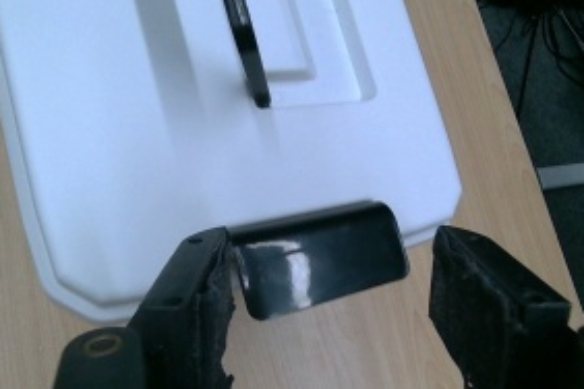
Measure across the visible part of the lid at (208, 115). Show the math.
Physical size ~ 17.6 cm
Opposite edges: (11, 158), (424, 70)
Size in pixels = sqrt((424 - 11)**2 + (158 - 70)**2) = 422 px
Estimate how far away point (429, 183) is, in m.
0.20
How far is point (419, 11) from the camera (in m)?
0.43
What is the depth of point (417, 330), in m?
0.35
